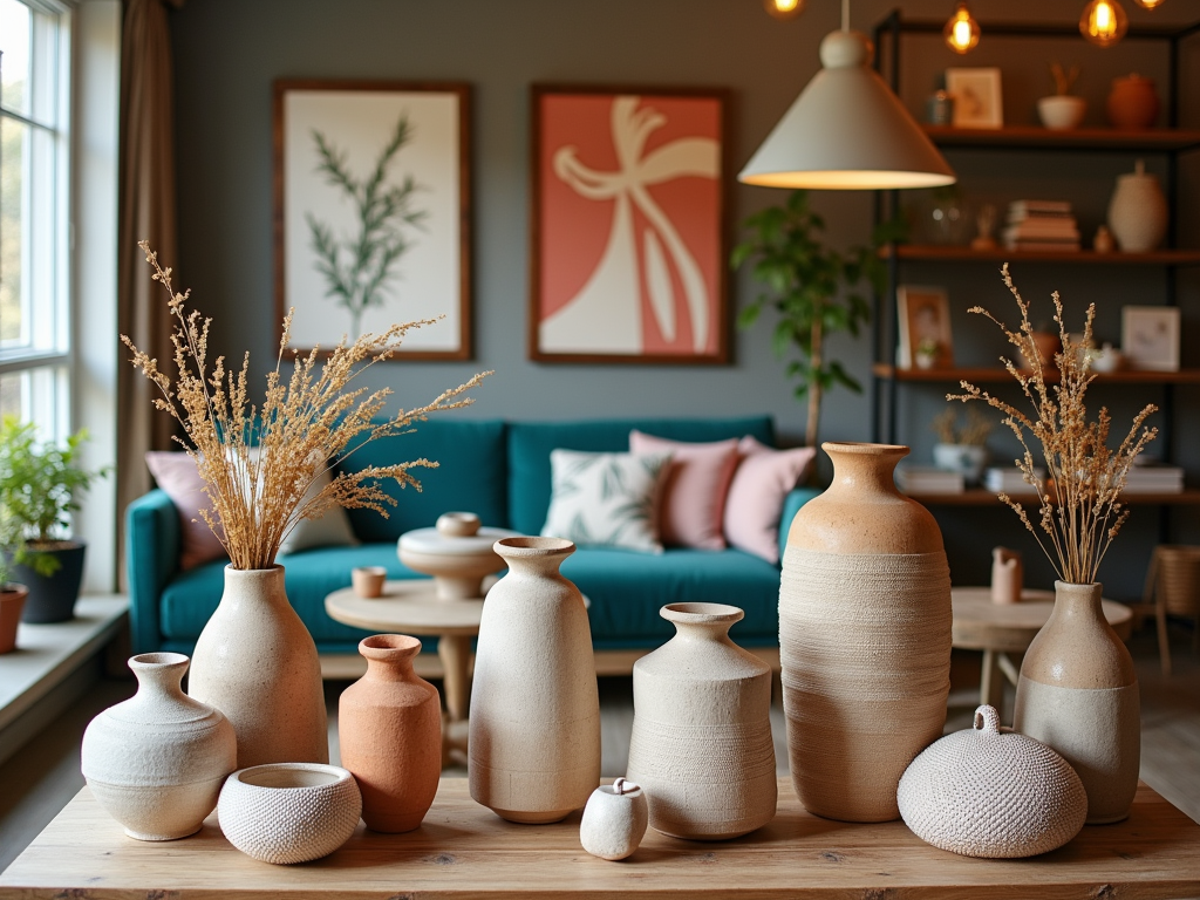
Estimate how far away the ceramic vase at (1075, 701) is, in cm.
153.2
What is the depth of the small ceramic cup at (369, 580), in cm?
337.7
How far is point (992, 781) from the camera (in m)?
1.413
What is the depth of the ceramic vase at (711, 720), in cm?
144.3
